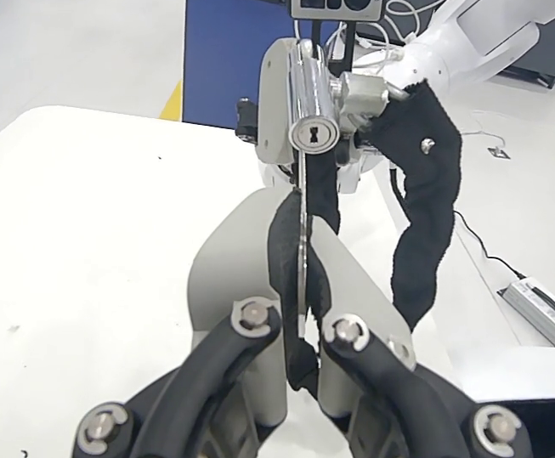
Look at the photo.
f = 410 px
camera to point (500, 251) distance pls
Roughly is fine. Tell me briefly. Looks like 171 centimeters.
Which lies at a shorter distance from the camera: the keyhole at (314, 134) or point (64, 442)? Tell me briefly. Going with the keyhole at (314, 134).
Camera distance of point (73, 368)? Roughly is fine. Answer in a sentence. The camera is 35 centimeters from point (73, 368).
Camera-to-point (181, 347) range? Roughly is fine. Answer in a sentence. It's 38 centimeters away.
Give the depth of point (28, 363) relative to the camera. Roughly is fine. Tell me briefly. Estimated at 34 centimeters.
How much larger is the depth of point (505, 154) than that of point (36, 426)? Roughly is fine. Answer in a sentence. It's 224 centimeters deeper.
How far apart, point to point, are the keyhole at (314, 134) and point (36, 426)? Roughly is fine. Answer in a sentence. My estimate is 31 centimeters.
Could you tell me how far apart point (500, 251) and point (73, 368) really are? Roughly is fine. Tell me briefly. roughly 178 centimeters
